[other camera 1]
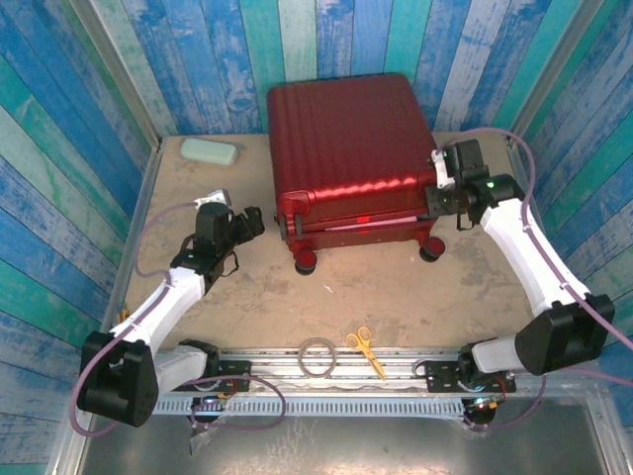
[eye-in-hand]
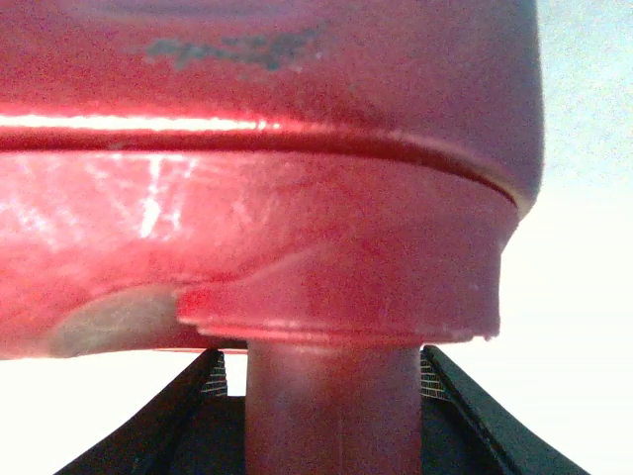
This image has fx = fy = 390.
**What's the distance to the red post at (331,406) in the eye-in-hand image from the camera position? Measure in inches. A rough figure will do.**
2

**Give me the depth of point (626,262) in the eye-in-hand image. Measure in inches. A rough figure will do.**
13

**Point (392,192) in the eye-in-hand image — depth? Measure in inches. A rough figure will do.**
2

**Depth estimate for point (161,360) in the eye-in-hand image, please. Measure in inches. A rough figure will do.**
11

